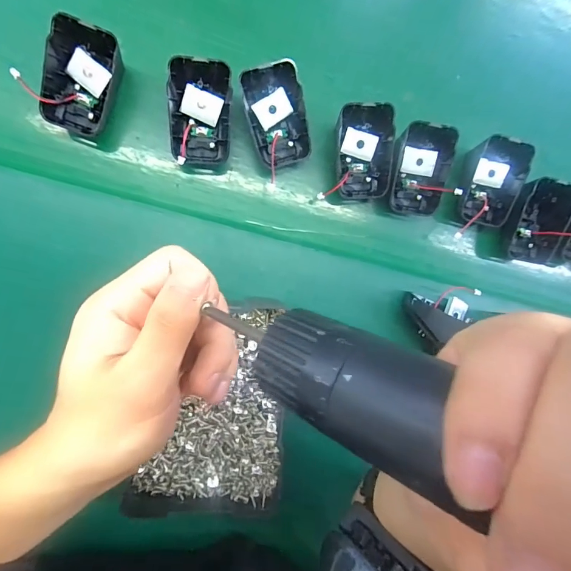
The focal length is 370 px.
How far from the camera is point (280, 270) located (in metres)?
0.31

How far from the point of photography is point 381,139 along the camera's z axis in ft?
0.98

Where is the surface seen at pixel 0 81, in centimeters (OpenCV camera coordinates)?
(-21.2, -15.2, 27.8)

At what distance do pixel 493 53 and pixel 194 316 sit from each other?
0.36 metres

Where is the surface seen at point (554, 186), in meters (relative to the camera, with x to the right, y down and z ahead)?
(0.219, -0.081, 0.305)

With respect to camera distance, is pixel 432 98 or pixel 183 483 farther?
pixel 432 98

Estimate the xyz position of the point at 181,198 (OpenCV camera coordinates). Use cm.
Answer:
(-8.3, -7.0, 29.9)

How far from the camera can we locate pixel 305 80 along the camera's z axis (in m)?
0.31

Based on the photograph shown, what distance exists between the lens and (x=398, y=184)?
315 millimetres

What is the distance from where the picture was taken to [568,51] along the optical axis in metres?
0.34

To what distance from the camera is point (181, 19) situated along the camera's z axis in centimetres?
29.3

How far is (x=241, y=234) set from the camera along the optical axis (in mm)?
302

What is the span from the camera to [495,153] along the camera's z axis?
0.997 feet

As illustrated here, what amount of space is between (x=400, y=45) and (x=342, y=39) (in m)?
0.05

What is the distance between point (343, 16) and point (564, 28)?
204mm

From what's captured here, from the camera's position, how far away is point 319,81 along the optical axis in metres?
0.31

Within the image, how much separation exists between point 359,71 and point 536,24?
0.568ft

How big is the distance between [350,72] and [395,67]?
0.04 m

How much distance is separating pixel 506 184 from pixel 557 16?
0.553ft

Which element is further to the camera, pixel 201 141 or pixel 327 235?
pixel 327 235

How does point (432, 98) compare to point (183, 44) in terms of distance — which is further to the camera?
point (432, 98)
